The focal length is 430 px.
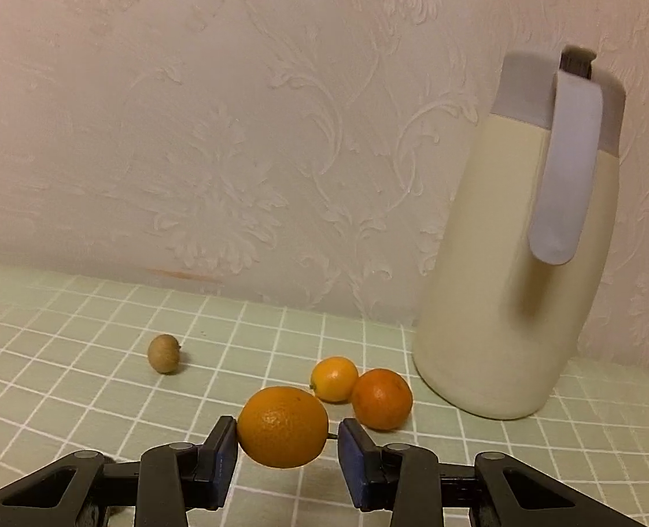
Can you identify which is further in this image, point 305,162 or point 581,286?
point 305,162

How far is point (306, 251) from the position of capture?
1.369 feet

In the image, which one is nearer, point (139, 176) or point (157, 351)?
point (157, 351)

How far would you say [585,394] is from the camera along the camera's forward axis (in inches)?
13.95

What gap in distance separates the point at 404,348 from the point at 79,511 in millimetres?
346

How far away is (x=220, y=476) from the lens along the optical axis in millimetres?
93

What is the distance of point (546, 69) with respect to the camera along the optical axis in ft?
0.748

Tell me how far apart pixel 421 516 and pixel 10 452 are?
0.262 metres

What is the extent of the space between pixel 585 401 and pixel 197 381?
1.150 feet

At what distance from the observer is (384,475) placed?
9.2 centimetres

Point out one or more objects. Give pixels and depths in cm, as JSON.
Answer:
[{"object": "small yellow fruit", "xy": [335, 379], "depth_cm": 29.0}, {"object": "cream thermos jug", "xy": [515, 272], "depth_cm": 26.2}, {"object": "orange", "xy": [284, 426], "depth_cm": 12.6}, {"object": "tan round fruit", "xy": [164, 354], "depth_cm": 29.2}]

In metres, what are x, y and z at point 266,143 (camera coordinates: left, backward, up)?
(0.050, -0.380, 0.110)

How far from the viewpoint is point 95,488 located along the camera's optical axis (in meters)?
0.070

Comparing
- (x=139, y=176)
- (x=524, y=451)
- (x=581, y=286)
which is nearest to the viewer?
(x=581, y=286)

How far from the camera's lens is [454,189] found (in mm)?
384

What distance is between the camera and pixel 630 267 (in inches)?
15.46

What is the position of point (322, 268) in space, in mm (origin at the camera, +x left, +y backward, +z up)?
(2, -423, -5)

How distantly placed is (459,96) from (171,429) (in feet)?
1.144
